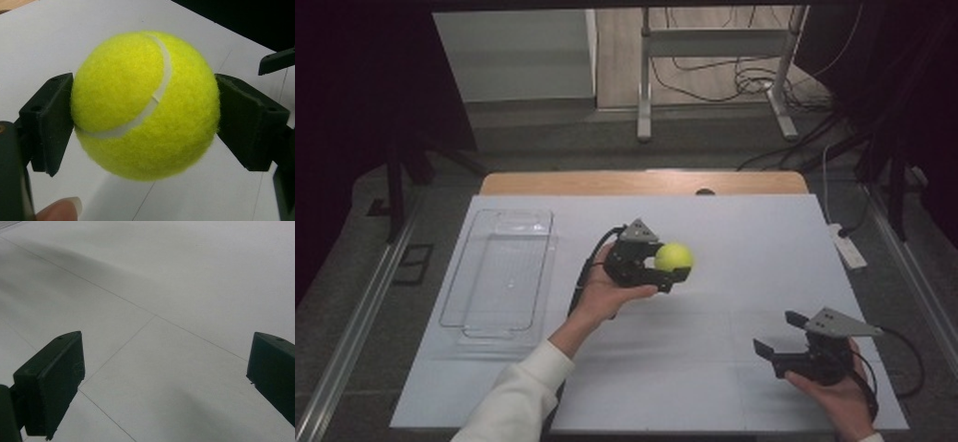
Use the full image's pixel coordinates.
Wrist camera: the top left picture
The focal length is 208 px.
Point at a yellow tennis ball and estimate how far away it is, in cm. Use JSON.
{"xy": [145, 105], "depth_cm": 7.9}
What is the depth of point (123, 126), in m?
0.08
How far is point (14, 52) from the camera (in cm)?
25.6
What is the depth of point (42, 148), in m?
0.08
